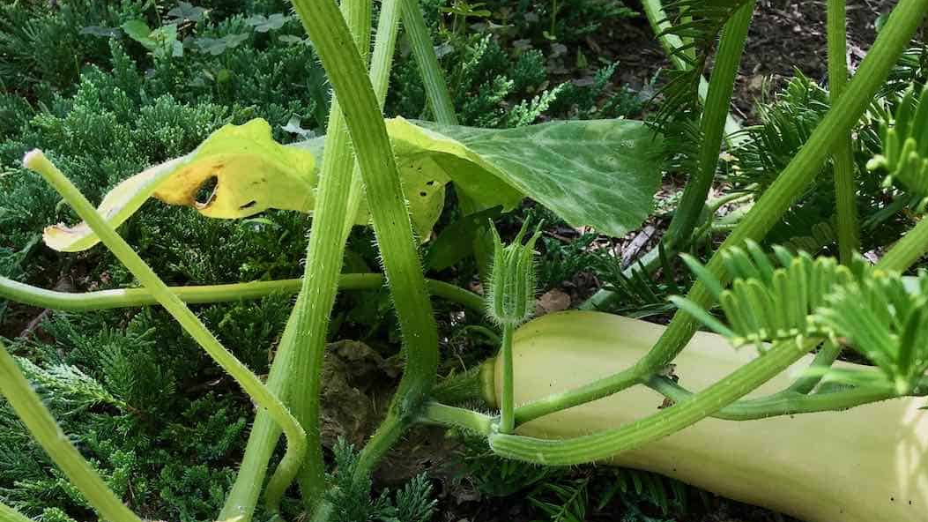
Q: nearer the camera? the squash leaf near (427,162) or the hairy stem near (839,69)
A: hairy stem
Q: So how far away from us is the green vine stem near (809,153) in this picture? [centimetres]
A: 71.9
Q: If you measured the squash leaf near (427,162) with a tape, what would you get along its longest side? [centimetres]
A: 27.2
